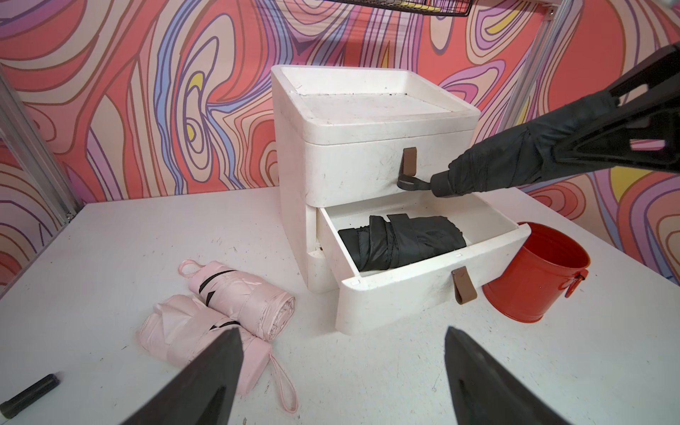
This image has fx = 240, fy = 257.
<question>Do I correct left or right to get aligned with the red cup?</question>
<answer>right</answer>
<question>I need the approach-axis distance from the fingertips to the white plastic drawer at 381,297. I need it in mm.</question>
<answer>108</answer>
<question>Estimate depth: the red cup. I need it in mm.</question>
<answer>319</answer>
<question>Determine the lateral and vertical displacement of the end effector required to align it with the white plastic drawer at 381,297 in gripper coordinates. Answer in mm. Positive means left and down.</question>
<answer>-39, 89</answer>
